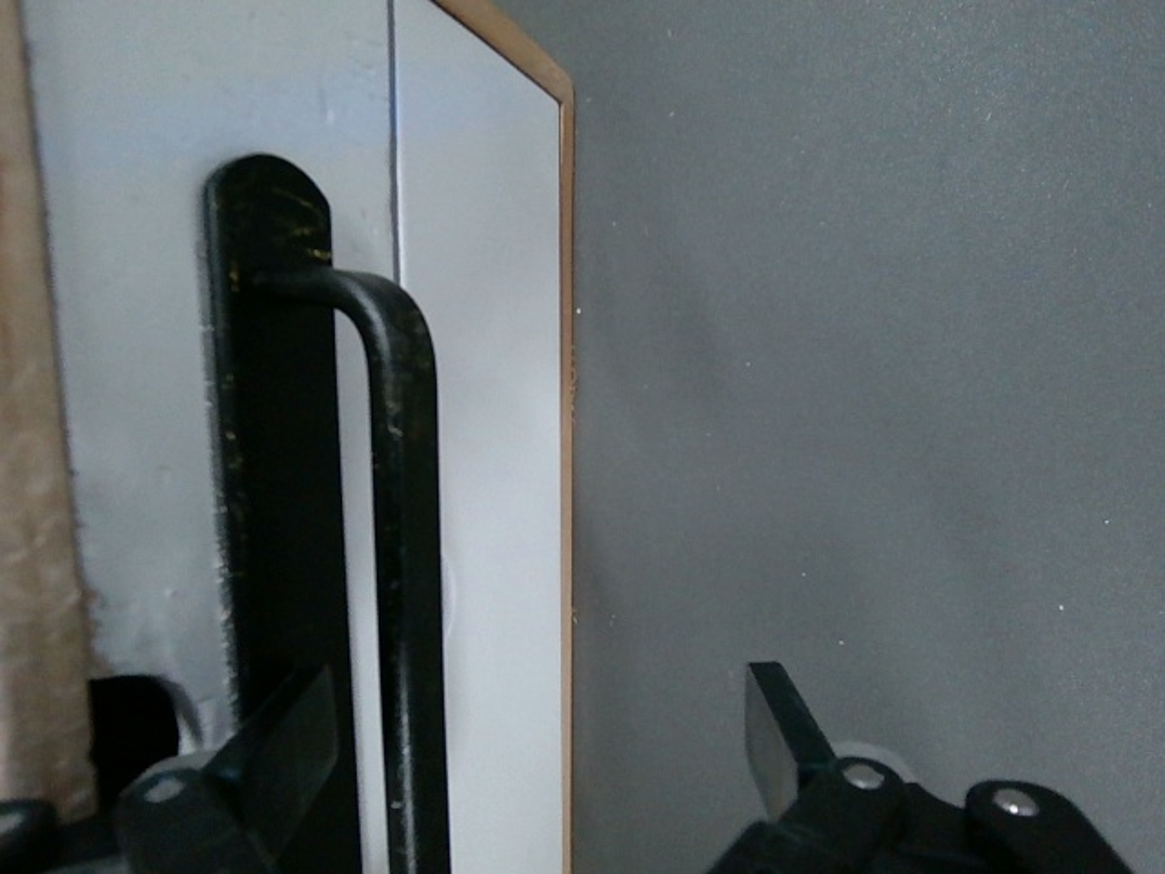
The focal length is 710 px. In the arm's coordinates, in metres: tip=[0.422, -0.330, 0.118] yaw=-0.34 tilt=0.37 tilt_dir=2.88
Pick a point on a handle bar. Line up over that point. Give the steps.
Handle bar: pixel (410, 545)
Spot straight below the gripper: (677, 562)
Gap right in the image ≈ -0.007 m
Gap up in the image ≈ 0.049 m
Image right, in the arm's axes = (cos(yaw), sin(yaw)) = (cos(-0.34), sin(-0.34)) = (0.943, -0.333)
Image up, in the arm's axes = (-sin(yaw), cos(yaw)) = (0.333, 0.943)
Move = gap right · image right + gap up · image up = -0.007 · (0.943, -0.333) + 0.049 · (0.333, 0.943) = (0.010, 0.049) m
Target = tip + move = (0.422, -0.330) + (0.010, 0.049) = (0.432, -0.281) m
Distance to move = √(0.010² + 0.049²) = 0.050 m
Lined up to begin with (within 0.02 m)? 0.050 ≥ 0.02, so no
